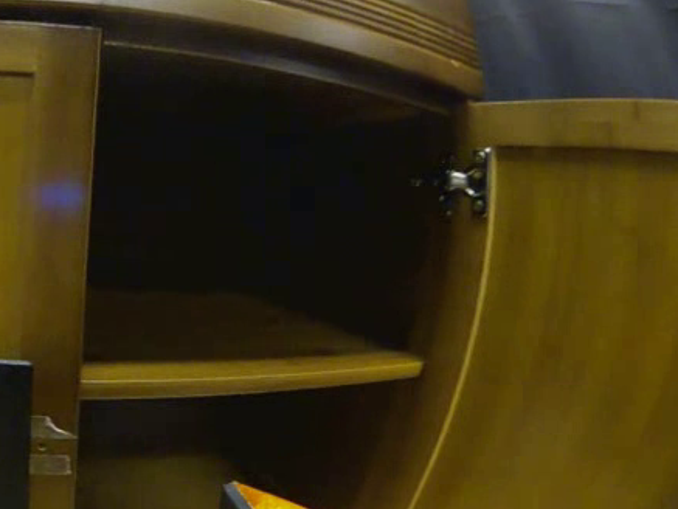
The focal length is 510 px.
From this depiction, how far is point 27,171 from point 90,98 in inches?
2.11

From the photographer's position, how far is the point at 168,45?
0.235 meters

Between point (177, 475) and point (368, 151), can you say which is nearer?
point (368, 151)

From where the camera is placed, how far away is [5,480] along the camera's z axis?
190 mm

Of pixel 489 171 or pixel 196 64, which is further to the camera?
pixel 489 171

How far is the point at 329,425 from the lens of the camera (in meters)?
0.481

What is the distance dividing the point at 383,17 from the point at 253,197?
0.345 metres

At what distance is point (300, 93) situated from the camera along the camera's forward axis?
1.119 ft

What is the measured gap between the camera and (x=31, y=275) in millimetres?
210

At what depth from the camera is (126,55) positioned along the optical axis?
240 mm

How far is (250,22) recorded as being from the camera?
9.92 inches

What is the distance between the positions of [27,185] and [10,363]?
10.2 centimetres

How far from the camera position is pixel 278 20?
0.262 meters

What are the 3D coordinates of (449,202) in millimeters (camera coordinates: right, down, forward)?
(86, -43, 371)

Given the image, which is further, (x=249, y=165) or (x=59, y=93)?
(x=249, y=165)

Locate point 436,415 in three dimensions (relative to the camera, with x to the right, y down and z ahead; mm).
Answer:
(86, 134, 369)

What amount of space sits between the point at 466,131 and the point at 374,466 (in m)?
0.319

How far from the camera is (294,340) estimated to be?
39.3 centimetres

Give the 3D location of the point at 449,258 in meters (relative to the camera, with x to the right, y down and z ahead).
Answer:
(0.085, 0.002, 0.373)

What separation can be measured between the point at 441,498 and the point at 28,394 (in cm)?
32.1

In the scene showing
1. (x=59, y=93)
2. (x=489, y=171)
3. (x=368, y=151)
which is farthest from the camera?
(x=368, y=151)

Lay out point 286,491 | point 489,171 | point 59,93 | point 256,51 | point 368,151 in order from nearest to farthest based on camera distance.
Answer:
point 59,93
point 256,51
point 489,171
point 368,151
point 286,491

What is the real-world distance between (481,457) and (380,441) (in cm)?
11.0
